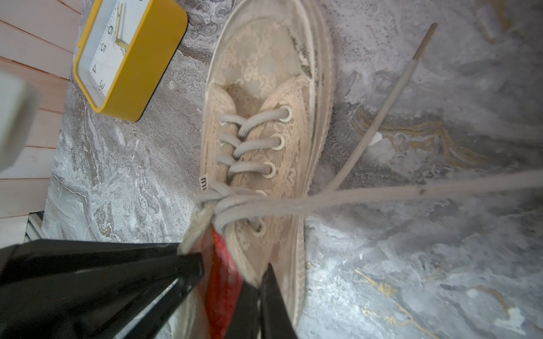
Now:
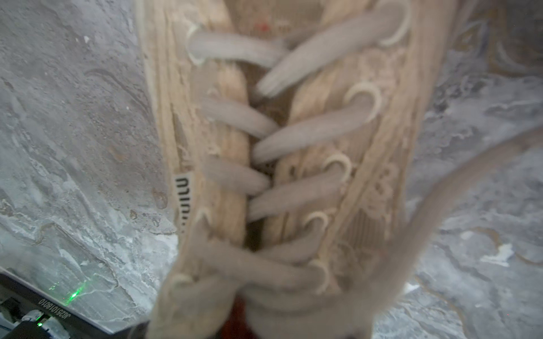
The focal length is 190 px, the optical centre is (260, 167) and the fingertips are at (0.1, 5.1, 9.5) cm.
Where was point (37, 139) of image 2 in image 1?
[150, 183]
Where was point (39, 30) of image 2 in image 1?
[177, 124]
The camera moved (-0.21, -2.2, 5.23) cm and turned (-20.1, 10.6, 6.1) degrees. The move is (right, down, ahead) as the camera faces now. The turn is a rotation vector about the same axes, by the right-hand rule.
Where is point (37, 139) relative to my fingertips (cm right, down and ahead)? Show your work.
In image 1: (150, 183)
Lens distortion: small
Corrected for the turn = (150, 183) rotated by (20.1, -10.6, -6.1) degrees = (92, 128)
Disparity in x = 92 − 37 = 55 px
Pixels from centre = 92 − 260 = -168 px
Depth = (focal length × move right − pixels from centre × move ahead) ÷ disparity = (190 × (-0.21) − (-168) × 5.23) ÷ 55 = (-39.9 − (-878.64)) ÷ 55 = 838.74 ÷ 55 = 15.2 cm
Right of the camera ≈ -18.0 cm
Down from the camera ≈ -2.1 cm
Offset = (right, down, depth) − fingertips = (-18.0, -2.1, 15.2) − (0.1, 5.1, 9.5) = (-18.1, -7.2, 5.7) cm
Between the fingers? no
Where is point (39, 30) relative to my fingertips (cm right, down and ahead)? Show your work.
In image 1: (177, 124)
Lens distortion: small
Corrected for the turn = (177, 124) rotated by (20.1, -10.6, -6.1) degrees = (102, 48)
Disparity in x = 102 − 39 = 63 px
Pixels from centre = 102 − 260 = -158 px
Depth = (focal length × move right − pixels from centre × move ahead) ÷ disparity = (190 × (-0.21) − (-158) × 5.23) ÷ 63 = (-39.9 − (-826.34)) ÷ 63 = 786.44 ÷ 63 = 12.5 cm
Right of the camera ≈ -14.6 cm
Down from the camera ≈ -8.5 cm
Offset = (right, down, depth) − fingertips = (-14.6, -8.5, 12.5) − (0.1, 5.1, 9.5) = (-14.7, -13.6, 3.0) cm
Between the fingers? no
